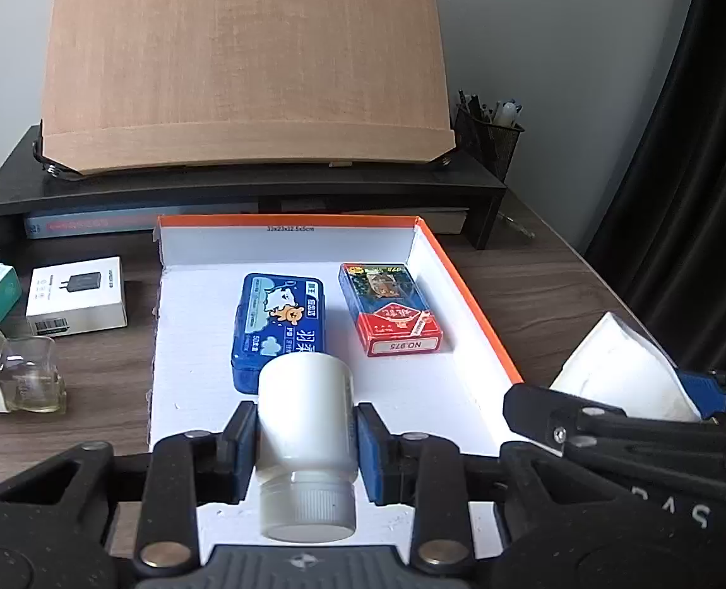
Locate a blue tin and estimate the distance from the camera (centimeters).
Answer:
(281, 327), 30.4 centimeters

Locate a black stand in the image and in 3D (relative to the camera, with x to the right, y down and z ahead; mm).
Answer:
[246,198], at (-96, -81, 380)

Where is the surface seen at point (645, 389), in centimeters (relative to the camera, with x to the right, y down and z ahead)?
(9.1, 2.9, 12.9)

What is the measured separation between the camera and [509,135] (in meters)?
0.58

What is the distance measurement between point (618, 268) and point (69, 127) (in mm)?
900

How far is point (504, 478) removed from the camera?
8.8cm

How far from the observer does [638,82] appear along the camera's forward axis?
2.261 ft

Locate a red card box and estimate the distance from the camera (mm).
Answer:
(391, 308), 360 mm

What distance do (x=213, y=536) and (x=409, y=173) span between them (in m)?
0.34

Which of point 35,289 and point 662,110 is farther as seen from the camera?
point 662,110

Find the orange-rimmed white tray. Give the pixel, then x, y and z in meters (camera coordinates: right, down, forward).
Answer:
(473, 311), at (0.081, 0.012, 0.336)

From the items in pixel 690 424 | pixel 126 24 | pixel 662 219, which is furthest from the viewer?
pixel 662 219

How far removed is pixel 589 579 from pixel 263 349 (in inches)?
9.96

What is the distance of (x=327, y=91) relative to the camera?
0.41 metres

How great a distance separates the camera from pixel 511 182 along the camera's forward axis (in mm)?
744

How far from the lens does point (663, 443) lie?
0.09m

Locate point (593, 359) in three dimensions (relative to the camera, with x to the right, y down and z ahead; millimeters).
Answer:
(79, 21, 146)

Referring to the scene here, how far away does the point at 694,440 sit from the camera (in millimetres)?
88

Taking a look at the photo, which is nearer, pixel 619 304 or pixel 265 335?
pixel 265 335

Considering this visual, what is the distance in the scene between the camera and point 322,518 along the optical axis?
11.7 cm

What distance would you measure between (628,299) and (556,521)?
0.86 m

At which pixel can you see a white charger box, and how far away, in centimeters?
(77, 296), 30.1 centimeters

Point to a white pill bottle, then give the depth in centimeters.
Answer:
(306, 437), 12.7 centimeters
